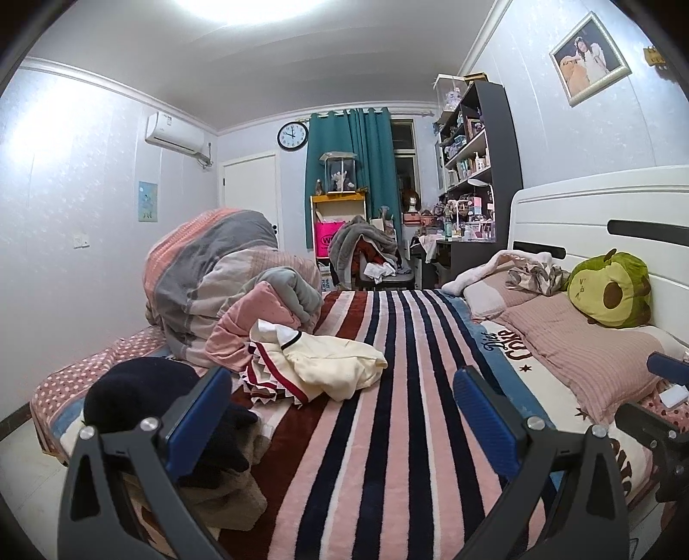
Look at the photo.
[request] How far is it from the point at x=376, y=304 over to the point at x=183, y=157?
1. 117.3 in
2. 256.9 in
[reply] 1
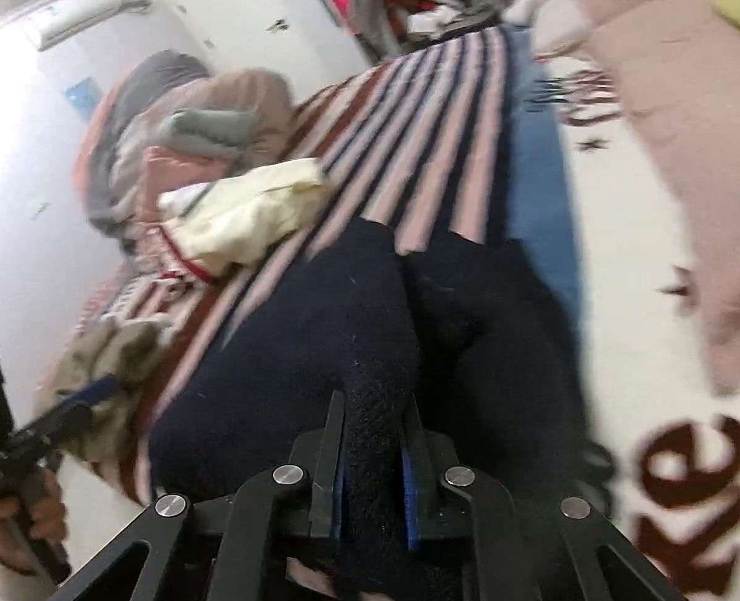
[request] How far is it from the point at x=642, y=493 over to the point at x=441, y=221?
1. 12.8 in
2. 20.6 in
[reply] 1
